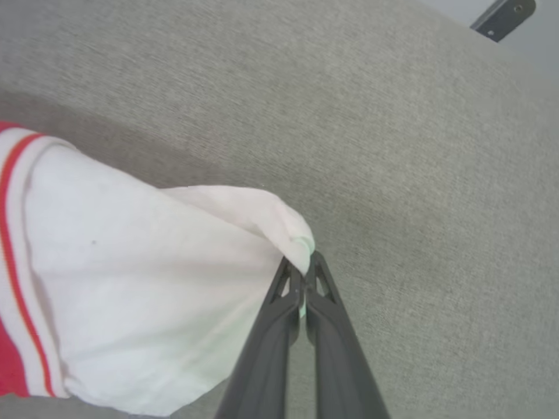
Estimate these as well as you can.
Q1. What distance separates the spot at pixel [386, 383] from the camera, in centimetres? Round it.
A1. 17 cm

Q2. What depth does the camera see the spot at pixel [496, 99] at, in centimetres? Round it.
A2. 22 cm

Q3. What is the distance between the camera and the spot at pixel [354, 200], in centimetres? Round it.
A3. 18 cm

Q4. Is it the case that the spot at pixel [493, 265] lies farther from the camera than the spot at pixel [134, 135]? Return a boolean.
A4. True

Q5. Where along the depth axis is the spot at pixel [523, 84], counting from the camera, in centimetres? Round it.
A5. 23 cm

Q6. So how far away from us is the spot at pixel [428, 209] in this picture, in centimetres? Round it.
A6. 19 cm

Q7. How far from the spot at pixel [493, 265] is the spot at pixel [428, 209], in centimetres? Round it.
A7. 7 cm

